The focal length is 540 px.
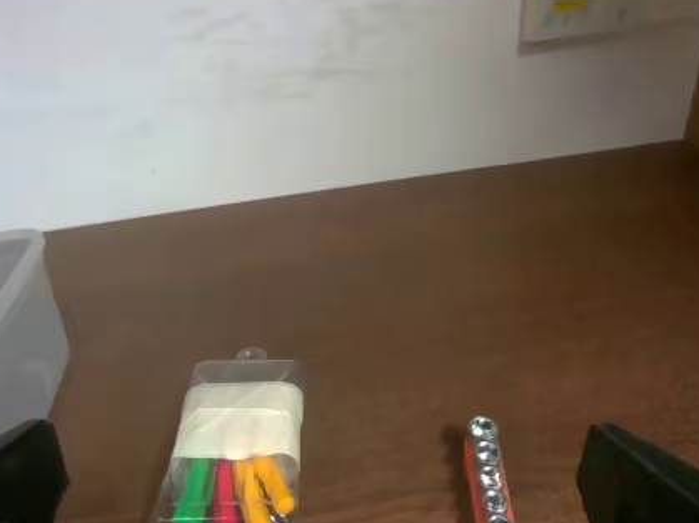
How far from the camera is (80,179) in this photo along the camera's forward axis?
22.38 inches

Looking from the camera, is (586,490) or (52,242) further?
(52,242)

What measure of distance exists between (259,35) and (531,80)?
1.020 feet

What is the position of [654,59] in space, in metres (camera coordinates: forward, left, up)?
(0.644, -0.354, 0.236)

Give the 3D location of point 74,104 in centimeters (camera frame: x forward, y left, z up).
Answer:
(53.0, 28.1, 16.1)

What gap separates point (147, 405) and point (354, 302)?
174 mm

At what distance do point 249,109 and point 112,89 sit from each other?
0.140 metres

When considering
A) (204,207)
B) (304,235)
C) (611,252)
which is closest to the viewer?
(611,252)

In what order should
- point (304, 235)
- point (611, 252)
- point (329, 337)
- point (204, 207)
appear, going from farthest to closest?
point (204, 207)
point (304, 235)
point (611, 252)
point (329, 337)

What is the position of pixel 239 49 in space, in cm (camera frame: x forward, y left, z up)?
(53.9, 11.3, 21.7)

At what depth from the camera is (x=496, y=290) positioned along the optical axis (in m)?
0.443

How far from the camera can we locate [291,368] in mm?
343

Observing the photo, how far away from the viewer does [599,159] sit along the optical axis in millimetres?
674

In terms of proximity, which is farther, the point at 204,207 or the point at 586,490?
the point at 204,207

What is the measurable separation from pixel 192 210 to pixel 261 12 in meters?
0.228

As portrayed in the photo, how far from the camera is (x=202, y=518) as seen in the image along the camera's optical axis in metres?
0.257

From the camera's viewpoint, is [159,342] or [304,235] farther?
[304,235]

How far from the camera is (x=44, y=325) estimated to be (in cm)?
34.2

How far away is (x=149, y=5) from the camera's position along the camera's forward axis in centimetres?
50.2

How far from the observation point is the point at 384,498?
28.6 cm

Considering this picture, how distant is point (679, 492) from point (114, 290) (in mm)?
475

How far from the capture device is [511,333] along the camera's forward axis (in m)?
0.397

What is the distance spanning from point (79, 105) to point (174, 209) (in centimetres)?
14.7
